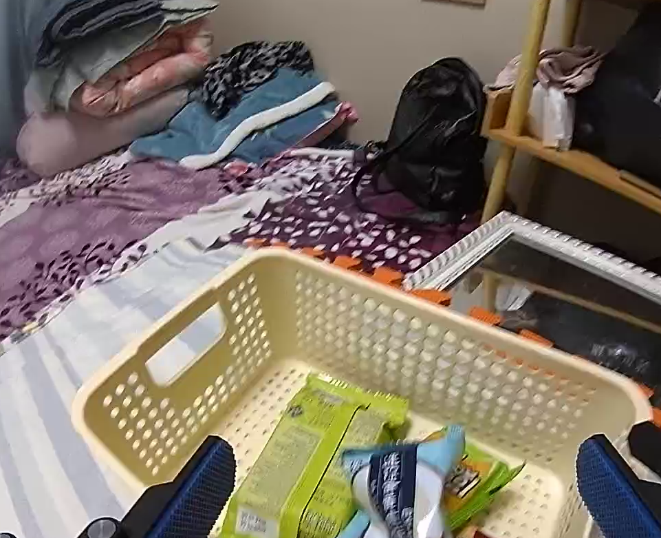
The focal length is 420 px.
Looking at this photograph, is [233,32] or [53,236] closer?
[53,236]

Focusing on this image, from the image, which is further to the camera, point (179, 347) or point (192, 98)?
point (192, 98)

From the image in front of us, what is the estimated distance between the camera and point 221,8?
4.358 ft

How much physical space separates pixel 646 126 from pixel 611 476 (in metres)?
0.607

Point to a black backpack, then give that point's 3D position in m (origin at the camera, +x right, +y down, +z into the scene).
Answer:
[434,138], at (0.189, -0.251, 0.763)

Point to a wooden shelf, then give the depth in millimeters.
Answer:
(606, 173), 531 millimeters

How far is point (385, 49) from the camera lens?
3.336ft

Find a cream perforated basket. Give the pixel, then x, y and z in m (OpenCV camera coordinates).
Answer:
(406, 338), at (0.051, 0.046, 0.278)

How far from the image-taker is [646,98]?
0.445m

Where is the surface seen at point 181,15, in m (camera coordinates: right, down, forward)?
(-0.465, -0.749, 1.036)

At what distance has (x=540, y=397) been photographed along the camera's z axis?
23.8 cm

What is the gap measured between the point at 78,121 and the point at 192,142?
0.376 m

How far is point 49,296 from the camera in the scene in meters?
0.615

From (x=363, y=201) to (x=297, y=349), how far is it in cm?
55.2

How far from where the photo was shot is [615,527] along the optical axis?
67 mm

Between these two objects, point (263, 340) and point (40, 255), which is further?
point (40, 255)

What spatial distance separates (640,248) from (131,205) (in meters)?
1.117

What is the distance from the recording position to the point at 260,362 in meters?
0.345

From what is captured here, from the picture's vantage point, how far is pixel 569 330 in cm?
40.7

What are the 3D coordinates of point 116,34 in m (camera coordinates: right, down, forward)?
(-0.622, -0.664, 0.945)
